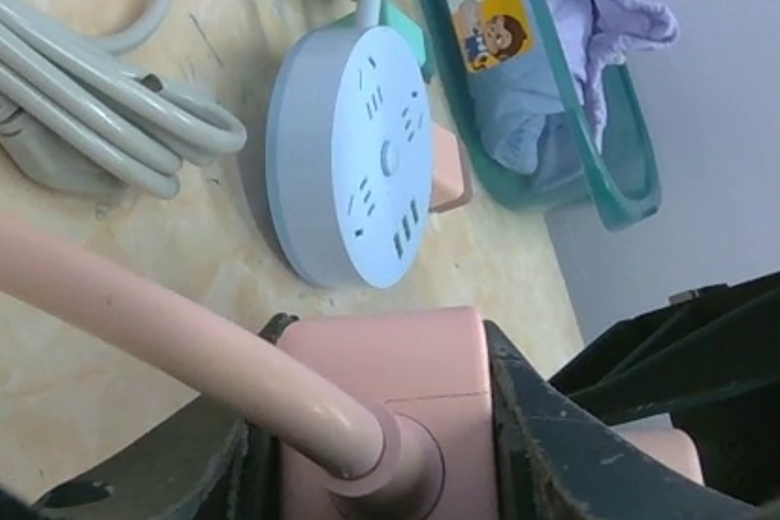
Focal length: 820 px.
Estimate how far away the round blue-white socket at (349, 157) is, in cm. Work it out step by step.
Physical size ≈ 10.0 cm
Edge pixels: (349, 27), (349, 285)
Apparent size = 285 - 27 = 258 px
Distance = focal length × physical size / apparent size = 820 × 10.0 / 258 = 31.8 cm
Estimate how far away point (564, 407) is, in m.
0.100
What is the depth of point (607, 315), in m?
0.732
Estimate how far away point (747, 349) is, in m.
0.181
